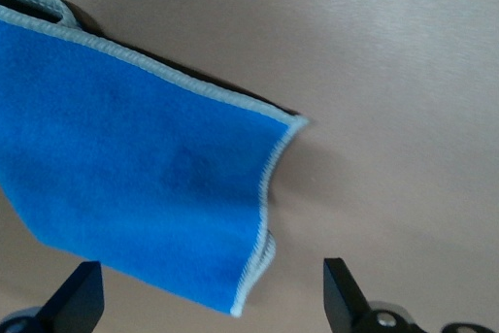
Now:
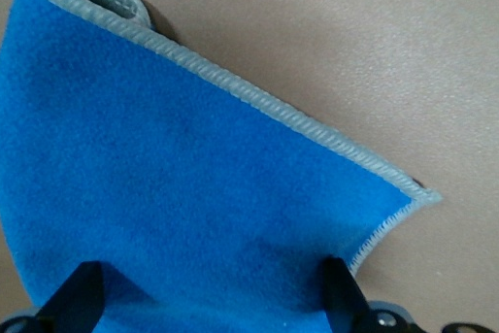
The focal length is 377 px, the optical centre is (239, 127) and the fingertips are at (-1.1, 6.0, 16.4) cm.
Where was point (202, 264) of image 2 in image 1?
[140, 189]
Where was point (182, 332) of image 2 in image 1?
[141, 240]
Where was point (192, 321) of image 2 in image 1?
[146, 231]
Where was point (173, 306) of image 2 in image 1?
[128, 222]
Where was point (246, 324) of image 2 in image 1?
[183, 227]
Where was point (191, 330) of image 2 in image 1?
[147, 237]
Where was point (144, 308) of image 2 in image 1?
[110, 227]
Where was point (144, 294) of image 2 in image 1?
[107, 217]
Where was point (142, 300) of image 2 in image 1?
[107, 222]
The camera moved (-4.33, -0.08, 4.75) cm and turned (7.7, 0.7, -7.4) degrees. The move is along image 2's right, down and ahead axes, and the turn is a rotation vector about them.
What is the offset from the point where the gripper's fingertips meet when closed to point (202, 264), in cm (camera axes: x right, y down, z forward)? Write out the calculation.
Same point in image 1: (140, 189)
Lens distortion: small
With the camera's turn undone = (140, 189) rotated by (-7.7, -0.7, 7.4) degrees = (121, 228)
Shift in x = 121 - 202 = -81 px
Pixels from centre = 121 - 239 = -118 px
Depth = (focal length * move right - pixels from centre * move ahead) / shift = (377 * (-4.33) - (-118) * 4.75) / (-81) = (-1632.41 - (-560.5)) / (-81) = -1071.91 / (-81) = 13.2 cm
Right of the camera = (x - centre x) * depth / focal length = (202 - 239) * 13.2 / 377 = -1.3 cm
Down from the camera = (y - centre y) * depth / focal length = (264 - 127) * 13.2 / 377 = 4.8 cm
Offset = (right, down, depth) - fingertips = (-1.3, 4.8, 13.2) - (-1.1, 6.0, 16.4) = (-0.2, -1.2, -3.2) cm
Between the fingers? maybe
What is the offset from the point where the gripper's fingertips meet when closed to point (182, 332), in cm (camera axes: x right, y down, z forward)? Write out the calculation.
Same point in image 1: (141, 240)
Lens distortion: small
With the camera's turn undone = (141, 240) rotated by (-7.7, -0.7, 7.4) degrees = (113, 283)
Shift in x = 113 - 182 = -69 px
Pixels from centre = 113 - 239 = -126 px
Depth = (focal length * move right - pixels from centre * move ahead) / shift = (377 * (-4.33) - (-126) * 4.75) / (-69) = (-1632.41 - (-598.5)) / (-69) = -1033.91 / (-69) = 15.0 cm
Right of the camera = (x - centre x) * depth / focal length = (182 - 239) * 15.0 / 377 = -2.3 cm
Down from the camera = (y - centre y) * depth / focal length = (332 - 127) * 15.0 / 377 = 8.2 cm
Offset = (right, down, depth) - fingertips = (-2.3, 8.2, 15.0) - (-1.1, 6.0, 16.4) = (-1.2, 2.2, -1.4) cm
Between the fingers? no
